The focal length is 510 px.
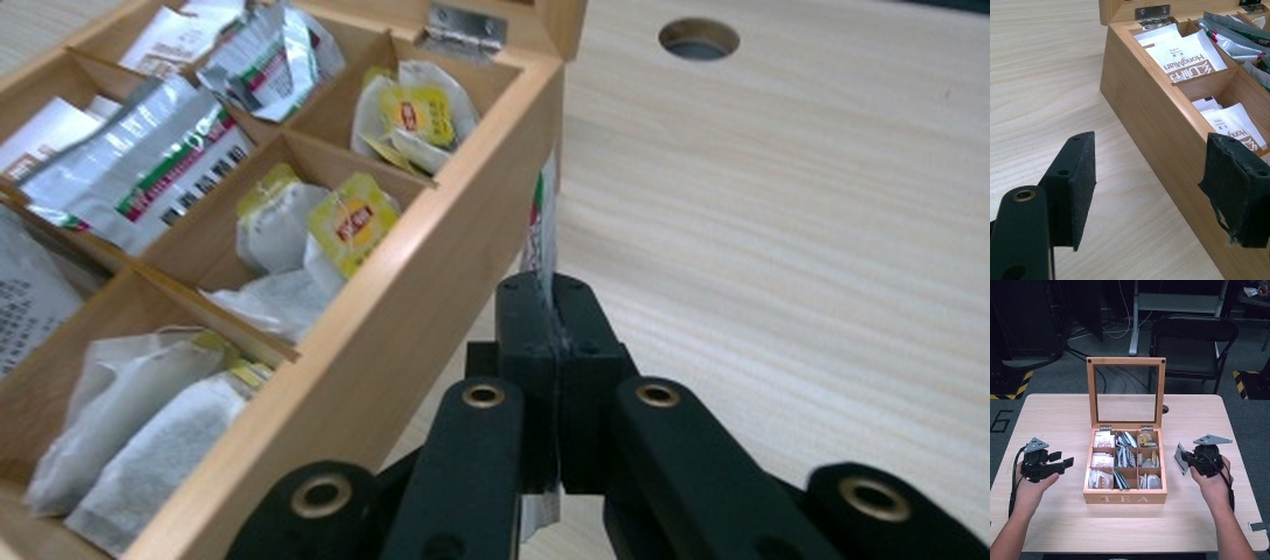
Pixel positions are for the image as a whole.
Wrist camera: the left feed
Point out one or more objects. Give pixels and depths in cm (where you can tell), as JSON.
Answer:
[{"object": "sachet", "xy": [545, 219]}, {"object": "box", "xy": [444, 273], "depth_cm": 17.9}]

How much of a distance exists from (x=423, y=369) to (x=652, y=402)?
134 mm

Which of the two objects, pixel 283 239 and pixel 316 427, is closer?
pixel 316 427

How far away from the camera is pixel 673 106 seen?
0.29 m

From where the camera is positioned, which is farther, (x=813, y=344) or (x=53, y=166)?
(x=813, y=344)

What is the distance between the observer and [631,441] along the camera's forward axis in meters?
0.07

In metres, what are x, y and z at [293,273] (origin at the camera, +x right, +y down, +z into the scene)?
(-0.078, -0.002, 0.197)

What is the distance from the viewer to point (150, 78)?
0.21 meters

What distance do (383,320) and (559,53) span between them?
0.13 m

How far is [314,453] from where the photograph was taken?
14.6cm

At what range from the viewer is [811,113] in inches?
11.02

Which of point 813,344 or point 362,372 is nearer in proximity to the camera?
point 362,372

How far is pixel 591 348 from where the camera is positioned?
0.08 meters

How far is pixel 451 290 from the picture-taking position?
189mm

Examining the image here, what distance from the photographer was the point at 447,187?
0.548 feet

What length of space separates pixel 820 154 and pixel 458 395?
271 millimetres

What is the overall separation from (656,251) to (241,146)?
185mm

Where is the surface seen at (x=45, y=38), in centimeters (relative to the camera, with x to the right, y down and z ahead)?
(-34.9, -18.8, 39.4)
